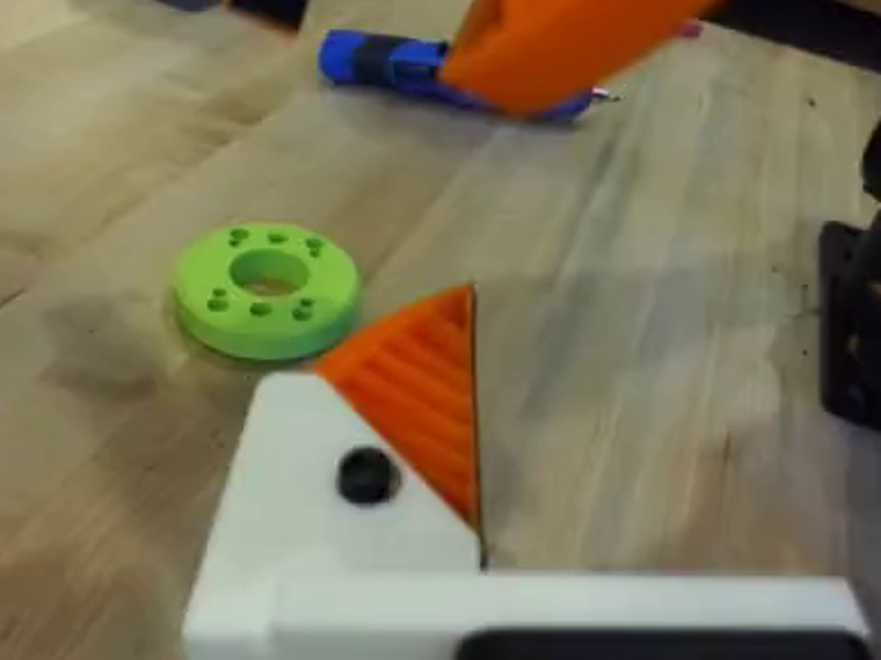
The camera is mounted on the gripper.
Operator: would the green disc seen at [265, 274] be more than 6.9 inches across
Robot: No
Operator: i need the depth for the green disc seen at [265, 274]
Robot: 16.7 inches
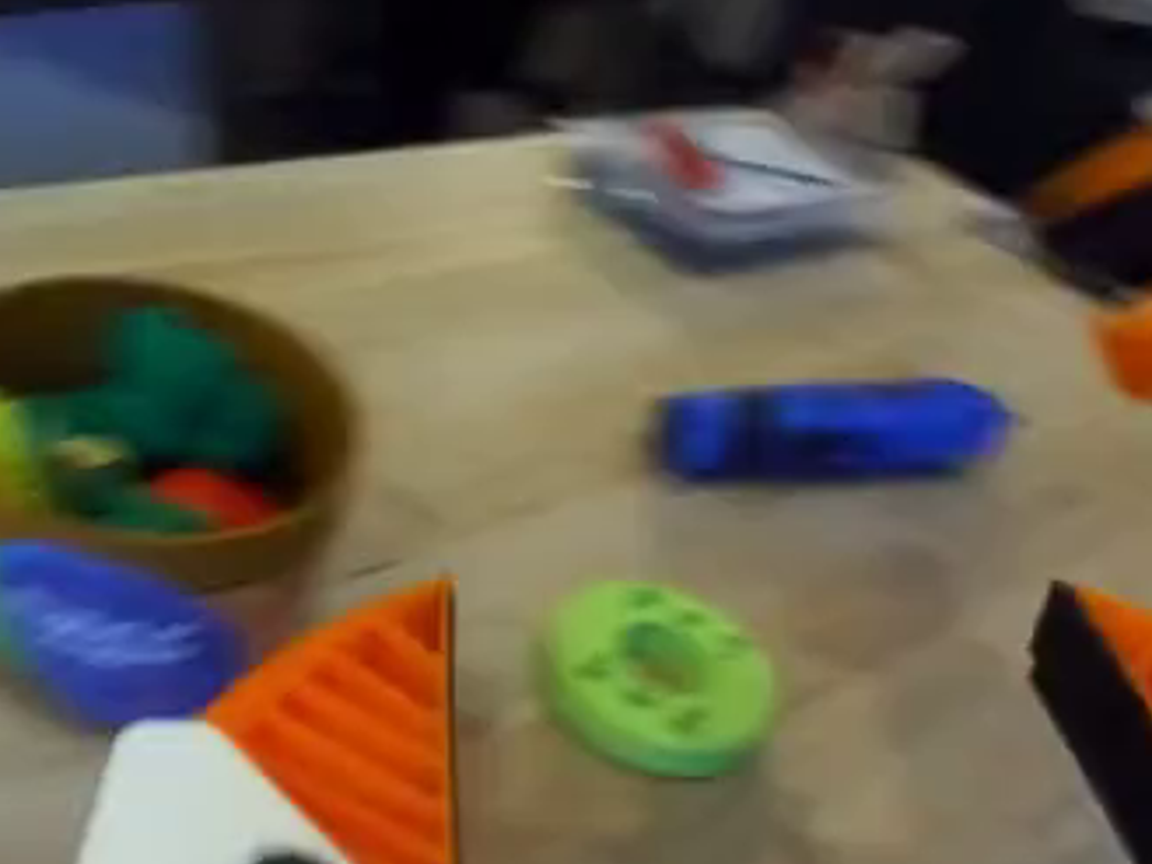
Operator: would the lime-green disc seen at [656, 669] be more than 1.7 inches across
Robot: Yes
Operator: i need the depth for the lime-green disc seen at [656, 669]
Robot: 19.8 inches
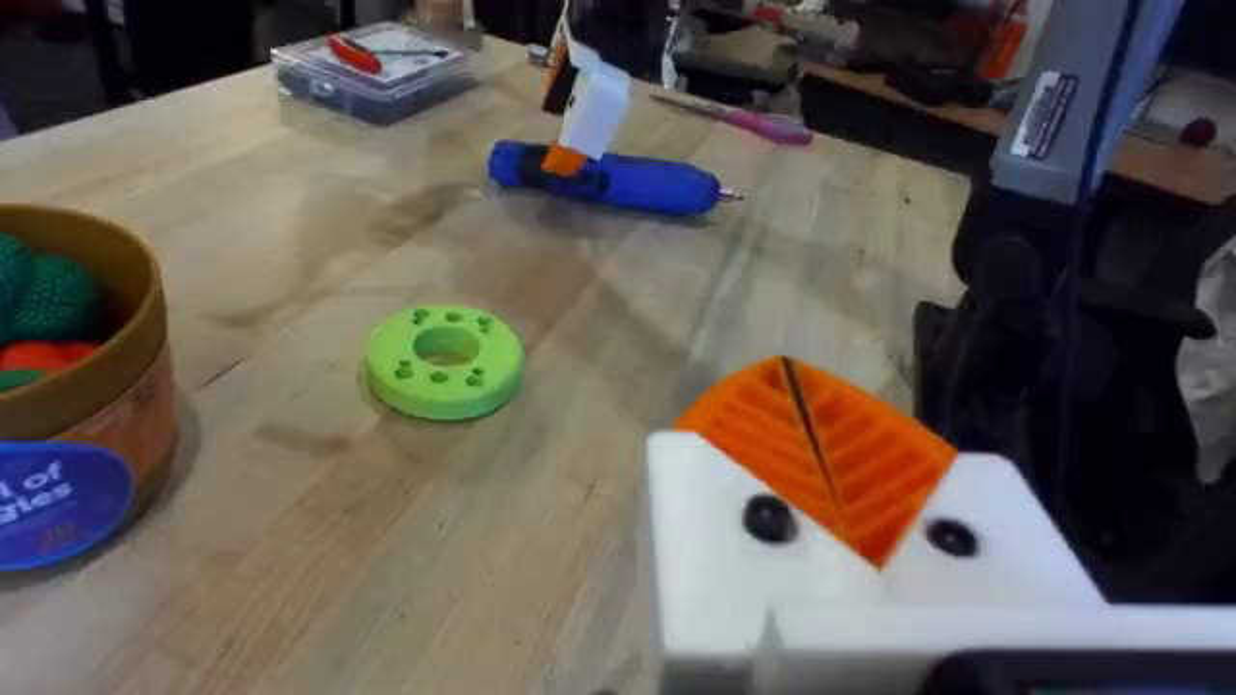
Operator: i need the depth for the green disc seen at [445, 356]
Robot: 16.7 inches
